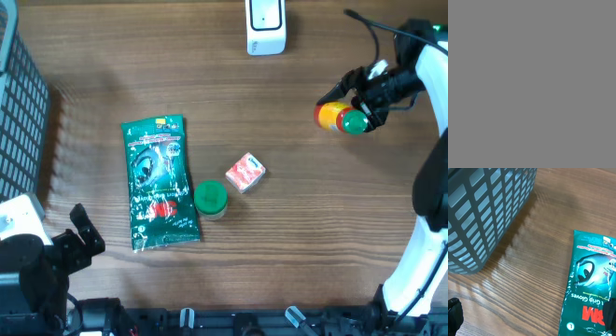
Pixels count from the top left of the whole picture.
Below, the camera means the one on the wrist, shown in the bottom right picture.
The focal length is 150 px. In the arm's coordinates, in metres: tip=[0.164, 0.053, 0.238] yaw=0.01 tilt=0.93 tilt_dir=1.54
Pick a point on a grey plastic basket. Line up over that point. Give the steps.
Grey plastic basket: at (456, 214)
Where the gripper would land: (526, 322)
Offset right in the image: about -0.088 m
Offset up in the image: about 0.102 m
Image right, in the arm's axes = (cos(yaw), sin(yaw)) = (cos(0.01), sin(0.01)) = (1.000, 0.010)
Image up, in the arm's axes = (-sin(yaw), cos(yaw)) = (-0.010, 1.000)
Move = offset right * image right + offset up * image up = -0.088 * (1.000, 0.010) + 0.102 * (-0.010, 1.000) = (-0.089, 0.101) m
Target = tip + move = (0.164, 0.053) + (-0.089, 0.101) = (0.075, 0.154) m
Distance to move = sqrt((-0.089)^2 + 0.101^2) = 0.135 m
Lined up to begin with (within 0.02 m)? 0.135 >= 0.02, so no
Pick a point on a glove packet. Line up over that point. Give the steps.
Glove packet: at (595, 280)
Where the gripper would land: (526, 322)
Offset right in the image: about 0.160 m
Offset up in the image: about 0.094 m
Image right, in the arm's axes = (cos(yaw), sin(yaw)) = (cos(0.01), sin(0.01)) = (1.000, 0.010)
Image up, in the arm's axes = (-sin(yaw), cos(yaw)) = (-0.010, 1.000)
Move = offset right * image right + offset up * image up = 0.160 * (1.000, 0.010) + 0.094 * (-0.010, 1.000) = (0.159, 0.096) m
Target = tip + move = (0.164, 0.053) + (0.159, 0.096) = (0.323, 0.149) m
Distance to move = sqrt(0.159^2 + 0.096^2) = 0.186 m
Lined up to begin with (within 0.02 m)? 0.186 >= 0.02, so no
